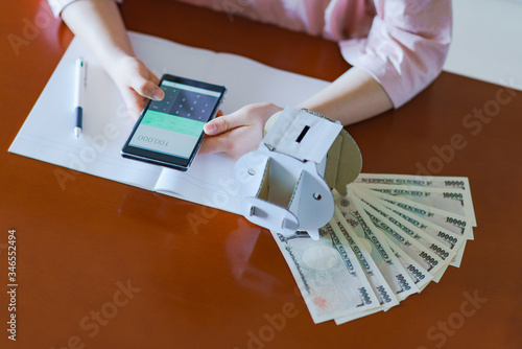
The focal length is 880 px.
From where the picture was taken, the 10000 yen note at (429, 198) is about 1041 mm away.
Seen from the camera, the smartphone lies at a depth of 1037 mm.
Measured from the camera, pixel (155, 51) is 1155 mm away.
distance from the white pen at (79, 94) to the 10000 yen note at (429, 198) is roughly 443 mm
As far as I can tell, the white pen is 1085 mm from the camera.
Pixel (121, 189) lies at roughly 1012 mm from the camera.
Looking through the camera, pixel (329, 242) is about 994 mm away.
The camera sees pixel (291, 184) at a depth of 925 mm.
